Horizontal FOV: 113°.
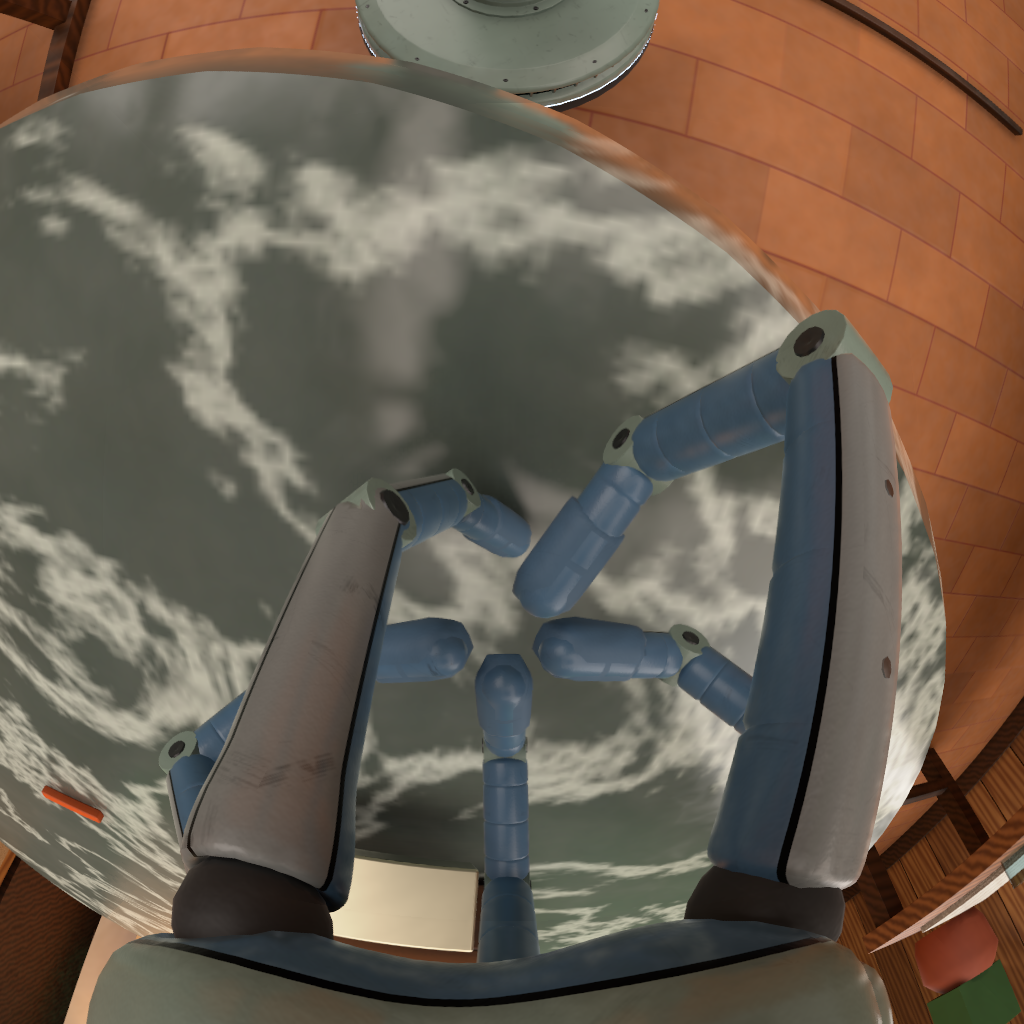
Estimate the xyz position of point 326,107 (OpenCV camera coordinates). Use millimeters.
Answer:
(-54, -118, 113)

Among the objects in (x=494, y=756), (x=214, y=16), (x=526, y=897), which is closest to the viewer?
(x=526, y=897)

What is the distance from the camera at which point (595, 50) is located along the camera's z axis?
1.605 feet

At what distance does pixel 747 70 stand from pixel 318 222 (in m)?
1.07

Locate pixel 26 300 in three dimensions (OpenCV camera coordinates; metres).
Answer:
(-0.189, -0.082, 0.128)

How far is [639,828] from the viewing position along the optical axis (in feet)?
0.90

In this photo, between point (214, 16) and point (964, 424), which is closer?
point (214, 16)

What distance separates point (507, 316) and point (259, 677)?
123mm

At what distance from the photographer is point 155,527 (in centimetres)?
17.3

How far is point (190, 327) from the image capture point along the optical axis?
14.1 centimetres

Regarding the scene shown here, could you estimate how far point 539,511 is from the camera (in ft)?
0.57

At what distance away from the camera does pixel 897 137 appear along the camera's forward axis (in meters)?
0.70

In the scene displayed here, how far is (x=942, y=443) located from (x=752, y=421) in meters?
1.46

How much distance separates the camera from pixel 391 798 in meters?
0.25

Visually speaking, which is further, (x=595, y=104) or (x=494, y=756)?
(x=595, y=104)

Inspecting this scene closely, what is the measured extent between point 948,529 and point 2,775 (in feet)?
6.55

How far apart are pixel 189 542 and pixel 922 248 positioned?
137.9 centimetres

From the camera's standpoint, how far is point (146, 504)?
0.553ft

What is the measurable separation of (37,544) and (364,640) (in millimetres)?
237

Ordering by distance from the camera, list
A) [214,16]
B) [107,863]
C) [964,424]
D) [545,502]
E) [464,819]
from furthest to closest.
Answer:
1. [964,424]
2. [214,16]
3. [107,863]
4. [464,819]
5. [545,502]

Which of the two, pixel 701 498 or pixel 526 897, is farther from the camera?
pixel 701 498

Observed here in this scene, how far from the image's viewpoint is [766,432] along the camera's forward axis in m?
0.07

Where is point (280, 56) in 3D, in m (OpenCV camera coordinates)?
(-0.078, -0.154, 0.115)
